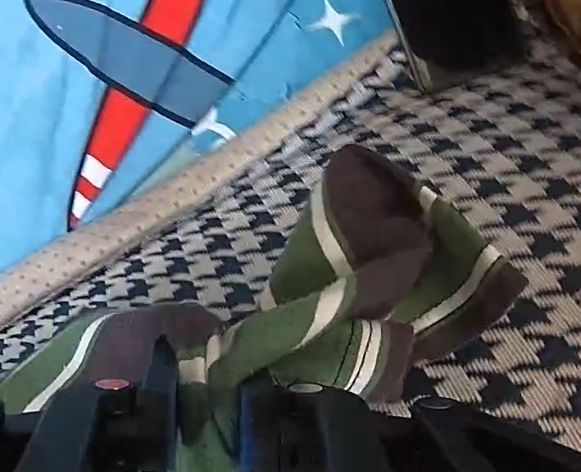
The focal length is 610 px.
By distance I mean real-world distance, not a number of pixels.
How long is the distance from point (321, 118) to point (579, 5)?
7.66 inches

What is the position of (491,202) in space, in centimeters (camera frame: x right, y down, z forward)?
(9.1, -1.4, 26.6)

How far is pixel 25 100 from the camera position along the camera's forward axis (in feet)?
1.09

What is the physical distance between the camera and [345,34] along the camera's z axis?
0.37 meters

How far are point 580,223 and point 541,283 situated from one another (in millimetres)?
35

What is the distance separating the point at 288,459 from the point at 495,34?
32.4cm

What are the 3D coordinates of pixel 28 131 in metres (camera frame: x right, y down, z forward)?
(-0.156, -0.063, 0.339)

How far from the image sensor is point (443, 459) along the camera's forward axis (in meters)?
0.07

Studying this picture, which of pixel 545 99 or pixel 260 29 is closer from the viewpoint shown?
pixel 545 99

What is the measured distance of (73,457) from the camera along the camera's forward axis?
7.0cm

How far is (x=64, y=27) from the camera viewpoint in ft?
1.07

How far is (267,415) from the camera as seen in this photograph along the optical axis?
3.86 inches

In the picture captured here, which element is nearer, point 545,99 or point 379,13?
point 545,99

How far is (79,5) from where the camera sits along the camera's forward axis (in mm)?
324

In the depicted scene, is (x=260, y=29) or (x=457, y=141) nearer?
(x=457, y=141)

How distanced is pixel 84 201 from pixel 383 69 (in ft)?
0.66

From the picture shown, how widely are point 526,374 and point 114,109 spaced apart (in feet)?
0.88

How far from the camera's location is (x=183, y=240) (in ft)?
1.10

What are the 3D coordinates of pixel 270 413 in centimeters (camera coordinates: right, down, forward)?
(-0.3, 2.9, 9.8)

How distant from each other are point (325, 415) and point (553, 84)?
0.30m

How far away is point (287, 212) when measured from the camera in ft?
1.04
